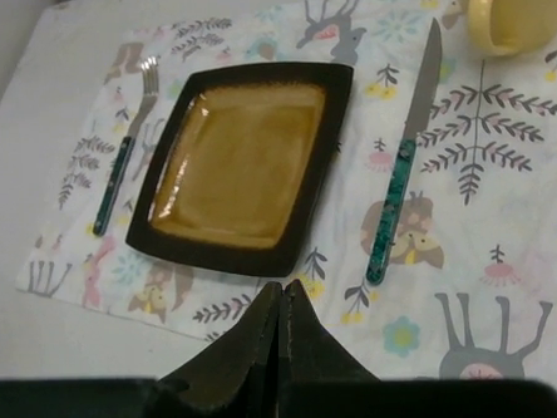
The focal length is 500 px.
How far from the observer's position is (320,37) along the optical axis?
0.478 metres

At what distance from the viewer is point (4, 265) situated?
1.969 ft

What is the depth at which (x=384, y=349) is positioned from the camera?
330 millimetres

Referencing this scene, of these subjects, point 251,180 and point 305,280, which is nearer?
point 305,280

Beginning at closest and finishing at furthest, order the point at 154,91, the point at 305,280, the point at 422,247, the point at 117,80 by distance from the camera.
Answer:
the point at 422,247 → the point at 305,280 → the point at 154,91 → the point at 117,80

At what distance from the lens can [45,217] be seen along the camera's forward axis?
0.594 meters

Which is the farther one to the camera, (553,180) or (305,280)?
(305,280)

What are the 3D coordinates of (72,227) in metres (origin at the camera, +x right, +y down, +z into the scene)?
(-0.228, 0.021, 0.558)

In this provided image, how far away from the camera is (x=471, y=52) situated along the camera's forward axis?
0.387m

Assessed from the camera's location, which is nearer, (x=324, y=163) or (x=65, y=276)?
(x=324, y=163)

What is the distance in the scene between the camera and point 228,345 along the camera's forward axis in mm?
94

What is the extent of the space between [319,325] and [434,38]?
370 millimetres

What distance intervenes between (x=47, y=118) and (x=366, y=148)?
48.4cm

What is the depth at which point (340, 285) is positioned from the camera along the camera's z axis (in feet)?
1.197

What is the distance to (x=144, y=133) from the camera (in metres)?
0.557

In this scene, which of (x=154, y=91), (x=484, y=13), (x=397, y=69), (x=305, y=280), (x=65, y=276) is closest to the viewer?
(x=484, y=13)

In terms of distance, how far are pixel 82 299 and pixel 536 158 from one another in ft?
1.410

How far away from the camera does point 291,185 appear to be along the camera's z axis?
0.420 meters

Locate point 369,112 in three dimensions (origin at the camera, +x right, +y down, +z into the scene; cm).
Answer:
(7.6, -8.0, 41.3)

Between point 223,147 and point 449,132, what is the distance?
0.211 meters

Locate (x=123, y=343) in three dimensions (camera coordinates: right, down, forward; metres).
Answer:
(-0.141, 0.122, 0.452)

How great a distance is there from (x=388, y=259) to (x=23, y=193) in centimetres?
49.6

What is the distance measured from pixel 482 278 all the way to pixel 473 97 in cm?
14.1
